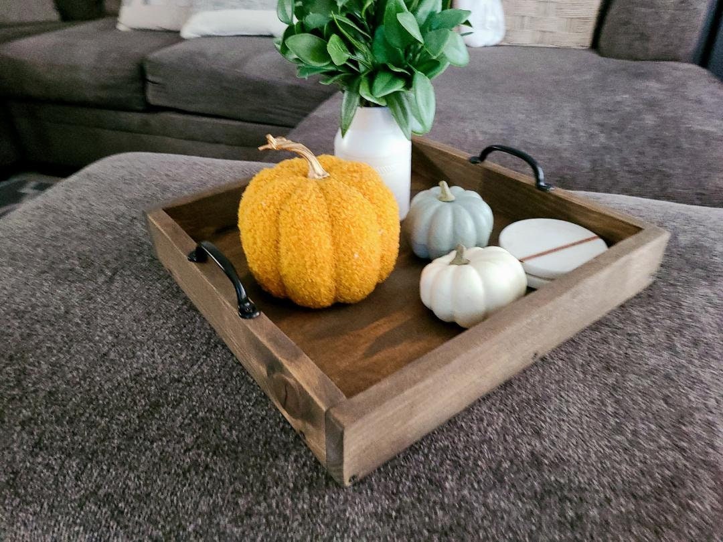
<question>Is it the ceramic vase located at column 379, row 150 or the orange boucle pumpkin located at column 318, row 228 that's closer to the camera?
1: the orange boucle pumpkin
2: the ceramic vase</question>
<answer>1</answer>
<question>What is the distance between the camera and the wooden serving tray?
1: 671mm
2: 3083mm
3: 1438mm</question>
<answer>1</answer>
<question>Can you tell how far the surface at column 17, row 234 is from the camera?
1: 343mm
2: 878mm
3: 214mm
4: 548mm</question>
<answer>2</answer>
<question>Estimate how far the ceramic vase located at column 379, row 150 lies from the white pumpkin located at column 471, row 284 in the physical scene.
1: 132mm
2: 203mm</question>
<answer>2</answer>
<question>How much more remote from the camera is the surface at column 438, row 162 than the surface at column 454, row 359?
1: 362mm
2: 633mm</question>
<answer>1</answer>
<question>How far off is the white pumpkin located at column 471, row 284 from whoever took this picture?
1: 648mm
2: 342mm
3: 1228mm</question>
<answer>1</answer>
